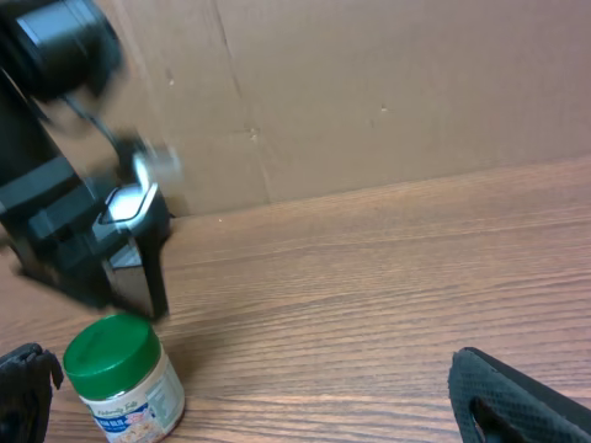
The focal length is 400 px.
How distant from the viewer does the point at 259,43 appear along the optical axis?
0.55m

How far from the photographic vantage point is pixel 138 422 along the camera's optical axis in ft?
0.90

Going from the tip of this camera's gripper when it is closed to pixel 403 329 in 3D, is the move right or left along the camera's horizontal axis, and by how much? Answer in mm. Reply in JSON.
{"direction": "right", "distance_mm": 101}

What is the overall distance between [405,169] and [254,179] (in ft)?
0.77

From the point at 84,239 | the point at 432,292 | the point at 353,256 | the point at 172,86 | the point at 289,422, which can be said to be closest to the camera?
the point at 84,239

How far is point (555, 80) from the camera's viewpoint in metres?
0.53

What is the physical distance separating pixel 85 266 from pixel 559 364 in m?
0.32

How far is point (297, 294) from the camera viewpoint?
42.8 cm

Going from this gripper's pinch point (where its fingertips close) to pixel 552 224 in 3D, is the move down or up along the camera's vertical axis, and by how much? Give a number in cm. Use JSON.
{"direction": "up", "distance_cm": 3.1}

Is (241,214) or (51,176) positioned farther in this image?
(241,214)

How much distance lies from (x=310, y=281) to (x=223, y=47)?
1.161 ft

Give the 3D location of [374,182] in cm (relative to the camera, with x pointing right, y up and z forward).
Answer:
(12.0, 6.0, 62.6)

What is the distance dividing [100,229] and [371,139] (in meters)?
0.45

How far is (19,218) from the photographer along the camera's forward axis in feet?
0.74

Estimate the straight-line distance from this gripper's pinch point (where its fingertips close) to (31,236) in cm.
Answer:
18.8

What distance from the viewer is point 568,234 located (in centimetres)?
42.4

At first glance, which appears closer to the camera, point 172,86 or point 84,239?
point 84,239

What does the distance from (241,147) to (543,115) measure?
417mm

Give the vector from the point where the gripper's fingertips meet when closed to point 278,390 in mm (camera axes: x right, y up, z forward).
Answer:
(-5, -102, 227)

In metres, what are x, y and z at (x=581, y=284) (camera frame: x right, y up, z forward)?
(0.241, -0.054, 0.358)

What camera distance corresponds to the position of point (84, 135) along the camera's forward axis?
65.7cm

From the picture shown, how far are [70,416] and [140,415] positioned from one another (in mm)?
116

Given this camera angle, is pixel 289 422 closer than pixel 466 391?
No

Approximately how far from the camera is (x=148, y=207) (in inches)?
9.94

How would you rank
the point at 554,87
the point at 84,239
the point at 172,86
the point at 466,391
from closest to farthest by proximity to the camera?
1. the point at 466,391
2. the point at 84,239
3. the point at 554,87
4. the point at 172,86

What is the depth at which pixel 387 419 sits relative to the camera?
0.28 meters

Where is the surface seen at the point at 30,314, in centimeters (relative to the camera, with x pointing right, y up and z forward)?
(-36.0, -12.6, 50.9)
